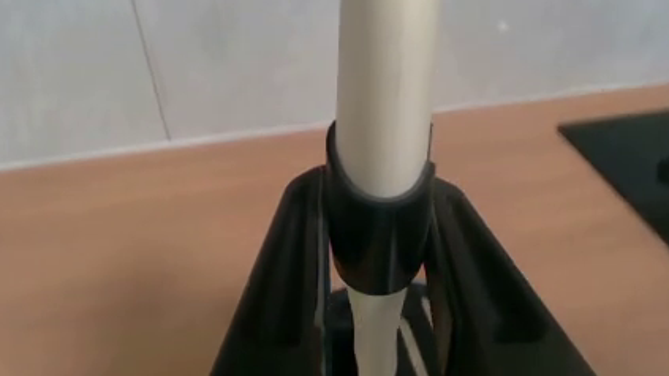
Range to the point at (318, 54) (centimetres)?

61.8 cm

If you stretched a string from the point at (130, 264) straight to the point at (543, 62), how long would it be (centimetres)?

51.6 cm

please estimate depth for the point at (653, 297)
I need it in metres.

0.421 m

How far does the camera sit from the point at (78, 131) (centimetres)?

61.6 cm

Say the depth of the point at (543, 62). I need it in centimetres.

62.5 cm

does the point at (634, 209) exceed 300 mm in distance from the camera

Yes

